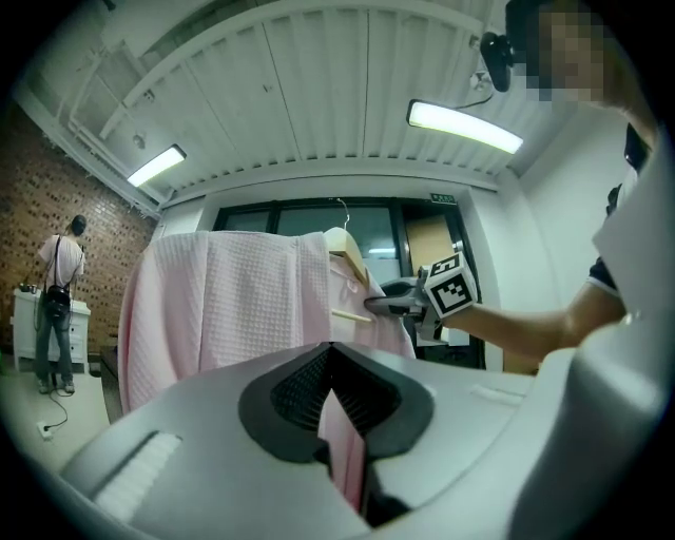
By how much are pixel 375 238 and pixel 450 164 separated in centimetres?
140.4

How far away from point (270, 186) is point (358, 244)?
1.313 metres

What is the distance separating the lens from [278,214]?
2.099 meters

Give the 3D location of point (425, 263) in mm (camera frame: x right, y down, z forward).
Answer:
(1084, -47, 1715)

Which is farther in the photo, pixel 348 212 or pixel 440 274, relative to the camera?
pixel 348 212

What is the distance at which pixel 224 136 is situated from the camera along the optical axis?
1.272m

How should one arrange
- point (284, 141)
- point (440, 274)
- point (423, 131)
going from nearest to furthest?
point (440, 274) → point (423, 131) → point (284, 141)

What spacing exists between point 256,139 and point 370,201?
5.122ft

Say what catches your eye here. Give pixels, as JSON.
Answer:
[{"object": "robe", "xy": [232, 307]}]

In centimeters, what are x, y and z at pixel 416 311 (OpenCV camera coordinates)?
(14.7, 7.9, 25.8)

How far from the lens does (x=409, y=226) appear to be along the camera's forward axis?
6.187ft

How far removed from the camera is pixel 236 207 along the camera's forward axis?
2121 millimetres

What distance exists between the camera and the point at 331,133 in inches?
54.36

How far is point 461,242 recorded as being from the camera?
1727 mm

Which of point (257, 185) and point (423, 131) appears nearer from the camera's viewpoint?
point (423, 131)

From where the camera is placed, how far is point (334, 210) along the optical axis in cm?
205.8

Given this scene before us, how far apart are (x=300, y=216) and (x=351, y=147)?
107.3 centimetres

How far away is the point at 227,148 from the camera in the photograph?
56.09 inches
